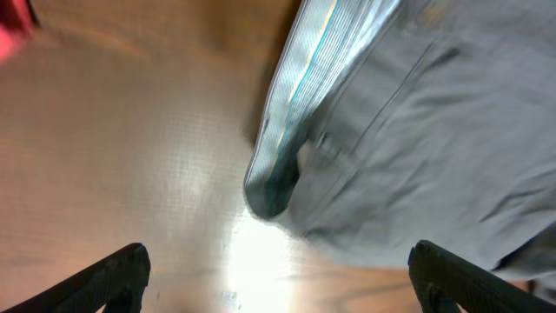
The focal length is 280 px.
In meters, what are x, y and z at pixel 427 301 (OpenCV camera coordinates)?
(0.045, 0.044, 0.085)

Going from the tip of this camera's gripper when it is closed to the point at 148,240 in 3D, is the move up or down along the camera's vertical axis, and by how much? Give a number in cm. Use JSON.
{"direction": "down", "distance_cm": 4.0}

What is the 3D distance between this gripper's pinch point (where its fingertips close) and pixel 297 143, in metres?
0.140

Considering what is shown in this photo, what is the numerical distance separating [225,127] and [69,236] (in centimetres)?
16.5

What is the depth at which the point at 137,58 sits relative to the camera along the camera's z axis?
7.74 inches

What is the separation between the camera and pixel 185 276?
0.264 meters

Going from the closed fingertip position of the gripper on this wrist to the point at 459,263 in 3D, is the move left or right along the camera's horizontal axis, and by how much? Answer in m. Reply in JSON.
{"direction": "right", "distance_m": 0.048}

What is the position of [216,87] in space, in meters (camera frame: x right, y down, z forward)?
(-0.047, -0.051, 0.209)

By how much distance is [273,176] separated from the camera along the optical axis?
233 millimetres

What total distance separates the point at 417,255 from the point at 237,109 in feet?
0.531

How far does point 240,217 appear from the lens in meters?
0.249

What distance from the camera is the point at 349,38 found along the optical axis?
7.87 inches

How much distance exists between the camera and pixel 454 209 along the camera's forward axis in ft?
0.885

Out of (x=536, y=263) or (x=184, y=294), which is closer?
(x=184, y=294)

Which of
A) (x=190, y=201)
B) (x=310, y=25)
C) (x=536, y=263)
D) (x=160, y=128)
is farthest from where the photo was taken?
(x=536, y=263)

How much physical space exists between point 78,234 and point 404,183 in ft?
0.941

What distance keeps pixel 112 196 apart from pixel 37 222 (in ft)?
0.216

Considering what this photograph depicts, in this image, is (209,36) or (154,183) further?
(154,183)

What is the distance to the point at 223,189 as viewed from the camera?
0.238 metres

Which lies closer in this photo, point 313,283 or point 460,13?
point 460,13

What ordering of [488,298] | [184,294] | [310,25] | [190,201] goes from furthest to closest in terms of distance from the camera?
[184,294] → [190,201] → [310,25] → [488,298]

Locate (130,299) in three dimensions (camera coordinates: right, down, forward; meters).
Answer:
(-0.045, 0.043, 0.085)

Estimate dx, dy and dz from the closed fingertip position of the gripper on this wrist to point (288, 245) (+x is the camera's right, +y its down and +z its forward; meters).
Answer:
(0.009, 0.049, 0.169)

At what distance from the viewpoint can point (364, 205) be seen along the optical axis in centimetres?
25.3

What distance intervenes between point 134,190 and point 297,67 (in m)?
0.163

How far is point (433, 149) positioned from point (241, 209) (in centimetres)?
17.5

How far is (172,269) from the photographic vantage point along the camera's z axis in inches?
10.21
